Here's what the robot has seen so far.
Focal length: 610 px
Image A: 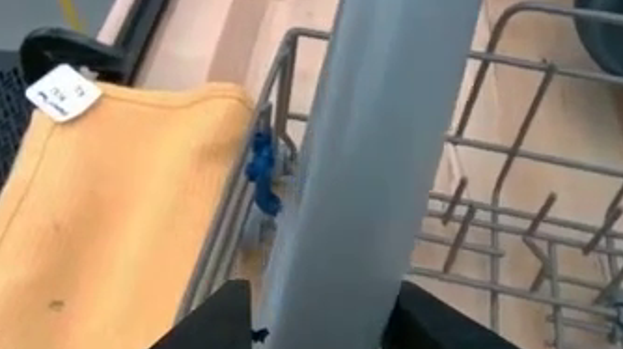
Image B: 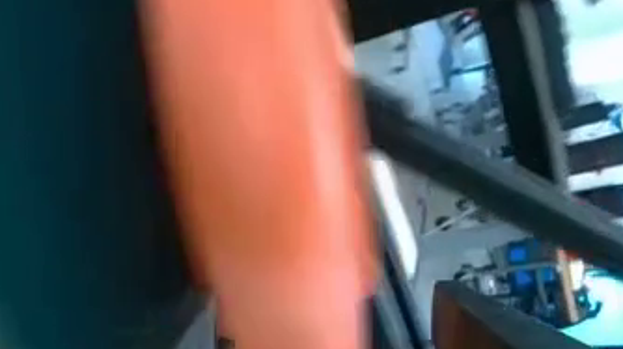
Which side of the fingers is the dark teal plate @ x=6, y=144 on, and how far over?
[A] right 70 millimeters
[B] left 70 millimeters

B

